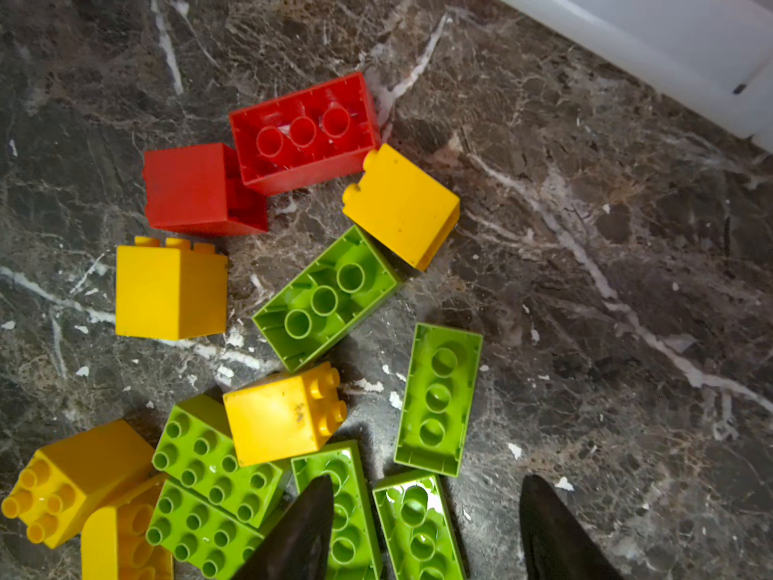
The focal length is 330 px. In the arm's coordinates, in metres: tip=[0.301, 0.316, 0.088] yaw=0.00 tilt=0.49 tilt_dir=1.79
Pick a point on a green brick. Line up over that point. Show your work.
Green brick: at (445, 350)
Going straight down, the gripper lands at: (440, 418)
Offset right in the image ≈ 0.002 m
Offset up in the image ≈ 0.031 m
Image right, in the arm's axes = (cos(yaw), sin(yaw)) = (cos(0.00), sin(0.00)) = (1.000, 0.000)
Image up, in the arm's axes = (-sin(yaw), cos(yaw)) = (0.000, 1.000)
Move = offset right * image right + offset up * image up = 0.002 * (1.000, 0.000) + 0.031 * (0.000, 1.000) = (0.002, 0.031) m
Goal = tip + move = (0.301, 0.316) + (0.002, 0.031) = (0.303, 0.347) m
Length of the move = sqrt(0.002^2 + 0.031^2) = 0.031 m
Lined up before the move (within 0.02 m)? 0.031 >= 0.02, so no
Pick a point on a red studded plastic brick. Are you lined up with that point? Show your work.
Red studded plastic brick: at (305, 138)
Going straight down, the gripper lands at: (440, 418)
Offset right in the image ≈ -0.063 m
Offset up in the image ≈ 0.123 m
Image right, in the arm's axes = (cos(yaw), sin(yaw)) = (cos(0.00), sin(0.00)) = (1.000, 0.000)
Image up, in the arm's axes = (-sin(yaw), cos(yaw)) = (0.000, 1.000)
Move = offset right * image right + offset up * image up = -0.063 * (1.000, 0.000) + 0.123 * (0.000, 1.000) = (-0.063, 0.123) m
Goal = tip + move = (0.301, 0.316) + (-0.063, 0.123) = (0.238, 0.439) m
Length of the move = sqrt((-0.063)^2 + 0.123^2) = 0.138 m
Lined up (within 0.02 m)? 0.138 >= 0.02, so no
